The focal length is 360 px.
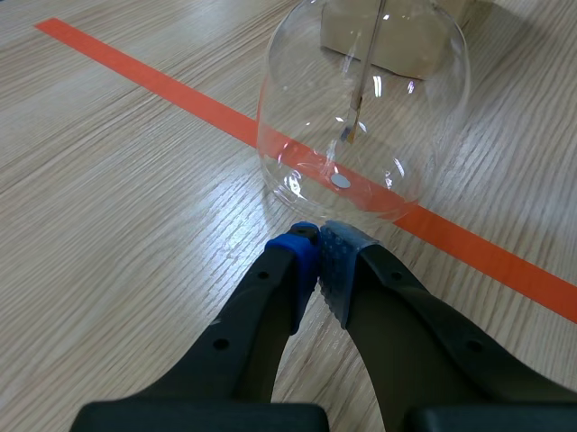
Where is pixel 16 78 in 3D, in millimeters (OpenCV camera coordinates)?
(-196, -104, 251)

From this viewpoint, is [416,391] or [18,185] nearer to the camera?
[416,391]

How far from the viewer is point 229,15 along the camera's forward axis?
309 mm

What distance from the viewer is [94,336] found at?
0.493 ft

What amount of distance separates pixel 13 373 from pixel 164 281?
0.067 m

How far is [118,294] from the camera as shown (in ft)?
0.528

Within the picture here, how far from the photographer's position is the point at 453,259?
6.99 inches

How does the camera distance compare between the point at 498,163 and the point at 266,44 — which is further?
the point at 266,44

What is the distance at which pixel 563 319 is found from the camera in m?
0.161

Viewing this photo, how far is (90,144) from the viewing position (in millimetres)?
215

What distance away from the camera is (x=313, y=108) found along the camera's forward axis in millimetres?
238

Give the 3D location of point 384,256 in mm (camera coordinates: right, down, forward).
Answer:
(31, 11, 118)

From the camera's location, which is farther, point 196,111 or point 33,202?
point 196,111

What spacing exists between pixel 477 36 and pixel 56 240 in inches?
13.92

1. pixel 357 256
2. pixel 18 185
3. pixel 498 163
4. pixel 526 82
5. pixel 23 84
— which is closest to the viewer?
pixel 357 256

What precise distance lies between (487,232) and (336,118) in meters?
0.115

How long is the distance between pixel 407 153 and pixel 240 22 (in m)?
0.192

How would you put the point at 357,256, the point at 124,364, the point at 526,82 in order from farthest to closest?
the point at 526,82 → the point at 124,364 → the point at 357,256

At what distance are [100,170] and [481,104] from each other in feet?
0.842

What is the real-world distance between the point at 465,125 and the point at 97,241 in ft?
0.773

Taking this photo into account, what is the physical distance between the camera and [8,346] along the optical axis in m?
0.147

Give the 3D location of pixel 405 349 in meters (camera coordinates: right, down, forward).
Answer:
(0.031, 0.034, 0.095)

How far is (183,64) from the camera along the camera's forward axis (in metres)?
0.266
